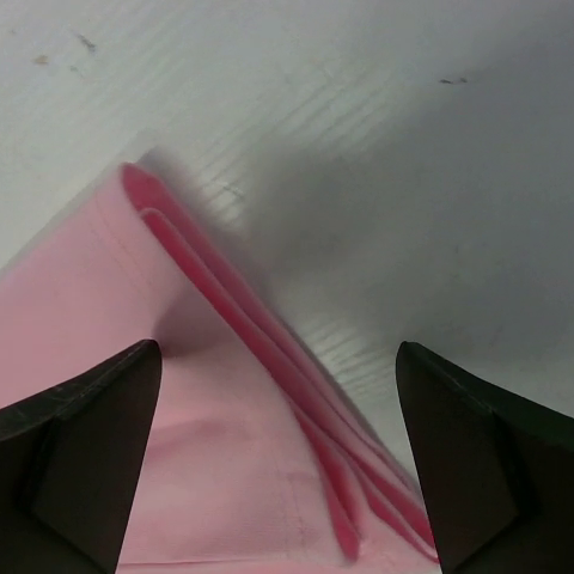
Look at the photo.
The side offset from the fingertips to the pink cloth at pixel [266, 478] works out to 0.2 centimetres to the left.
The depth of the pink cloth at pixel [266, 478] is 17.8 centimetres.
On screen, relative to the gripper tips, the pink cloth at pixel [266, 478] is lower.
